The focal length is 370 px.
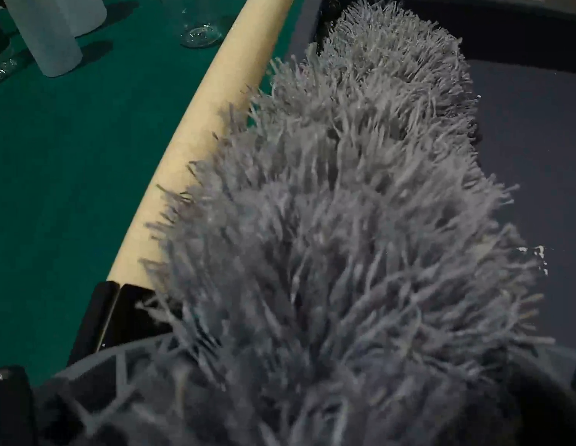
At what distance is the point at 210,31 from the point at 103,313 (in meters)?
0.386

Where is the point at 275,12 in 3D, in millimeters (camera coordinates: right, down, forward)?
(-10, -131, 226)

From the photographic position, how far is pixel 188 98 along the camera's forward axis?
1.218ft

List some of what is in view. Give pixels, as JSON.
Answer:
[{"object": "grey duster", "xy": [343, 217]}]

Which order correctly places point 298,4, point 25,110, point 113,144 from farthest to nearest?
point 298,4 → point 25,110 → point 113,144

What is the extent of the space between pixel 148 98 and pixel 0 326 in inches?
9.51

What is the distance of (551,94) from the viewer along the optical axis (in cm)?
25.9

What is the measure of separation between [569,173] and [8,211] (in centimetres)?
44.3

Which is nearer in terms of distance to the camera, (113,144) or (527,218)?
(527,218)

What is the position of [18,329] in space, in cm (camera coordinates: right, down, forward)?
(-18.9, 7.3, 25.2)

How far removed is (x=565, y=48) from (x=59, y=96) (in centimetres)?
49.8

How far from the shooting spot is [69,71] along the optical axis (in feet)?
1.409

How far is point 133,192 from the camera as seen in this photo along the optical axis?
310 millimetres

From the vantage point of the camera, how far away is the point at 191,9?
0.392 m

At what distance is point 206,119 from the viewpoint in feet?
0.549

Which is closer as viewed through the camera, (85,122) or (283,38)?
(85,122)

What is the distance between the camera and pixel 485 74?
277mm

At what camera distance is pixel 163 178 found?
150mm
